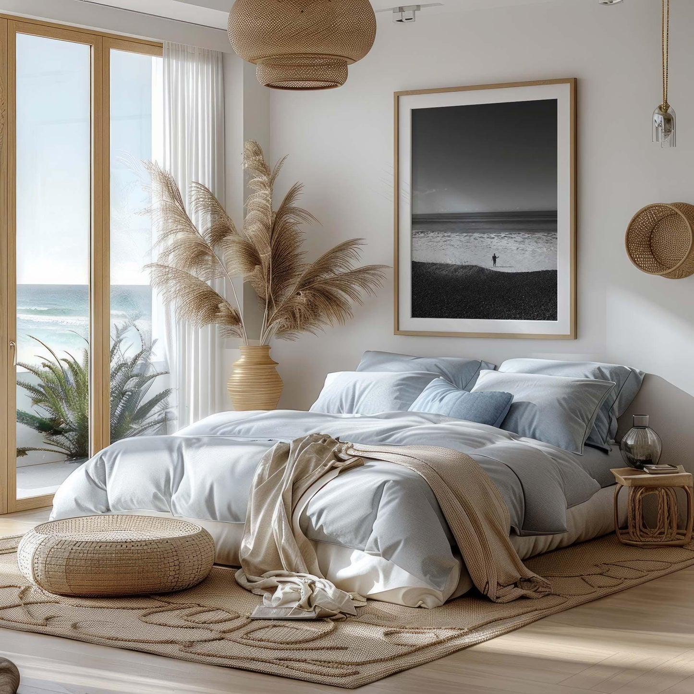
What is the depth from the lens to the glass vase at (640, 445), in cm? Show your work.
Opposite edges: (640, 414), (640, 469)
Physical size across the view ≈ 27.4 cm
Size in the image = 469 − 414 = 55 px
Focal length ≈ 1030 px
Distance from the camera = focal length × physical size / size in the image = 1030 × 27.4 / 55 = 513.1 cm
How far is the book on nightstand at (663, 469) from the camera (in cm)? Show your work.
Opposite edges: (643, 469), (678, 469)
Physical size across the view ≈ 17.4 cm
Size in the image = 678 − 643 = 35 px
Distance from the camera = focal length × physical size / size in the image = 1030 × 17.4 / 35 = 512.1 cm
